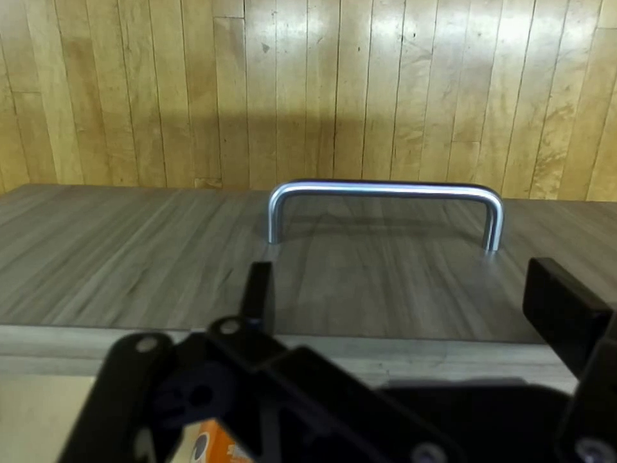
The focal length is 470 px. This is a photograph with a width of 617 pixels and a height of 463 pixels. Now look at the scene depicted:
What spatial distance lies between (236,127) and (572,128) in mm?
678

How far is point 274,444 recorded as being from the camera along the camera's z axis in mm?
102

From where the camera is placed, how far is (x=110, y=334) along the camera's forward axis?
0.553 ft

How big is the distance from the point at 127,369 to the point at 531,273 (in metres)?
0.127

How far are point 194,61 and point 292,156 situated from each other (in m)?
0.265

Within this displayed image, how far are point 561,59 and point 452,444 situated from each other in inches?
40.05

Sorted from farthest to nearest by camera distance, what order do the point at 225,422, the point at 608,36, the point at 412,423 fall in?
the point at 608,36 → the point at 225,422 → the point at 412,423

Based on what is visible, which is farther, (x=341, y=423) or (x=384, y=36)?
(x=384, y=36)

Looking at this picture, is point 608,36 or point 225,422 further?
point 608,36

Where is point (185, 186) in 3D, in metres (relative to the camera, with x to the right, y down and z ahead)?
(-0.260, -0.096, 0.995)

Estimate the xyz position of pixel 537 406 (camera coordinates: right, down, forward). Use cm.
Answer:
(4.4, 3.4, 9.1)

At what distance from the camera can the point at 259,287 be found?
0.459ft

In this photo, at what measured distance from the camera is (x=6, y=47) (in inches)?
36.31

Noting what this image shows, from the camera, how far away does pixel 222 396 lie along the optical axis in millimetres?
118

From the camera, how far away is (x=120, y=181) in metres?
0.996

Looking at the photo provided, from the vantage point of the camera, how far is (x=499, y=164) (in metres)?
0.971

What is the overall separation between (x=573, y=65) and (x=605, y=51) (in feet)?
0.199

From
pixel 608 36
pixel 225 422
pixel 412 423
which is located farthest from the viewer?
pixel 608 36

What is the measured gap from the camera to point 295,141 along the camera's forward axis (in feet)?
3.167

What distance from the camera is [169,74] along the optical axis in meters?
0.932

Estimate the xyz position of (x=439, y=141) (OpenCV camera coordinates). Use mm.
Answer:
(268, -184, 960)

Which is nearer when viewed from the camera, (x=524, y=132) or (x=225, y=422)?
(x=225, y=422)

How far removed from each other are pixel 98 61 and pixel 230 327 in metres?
0.970
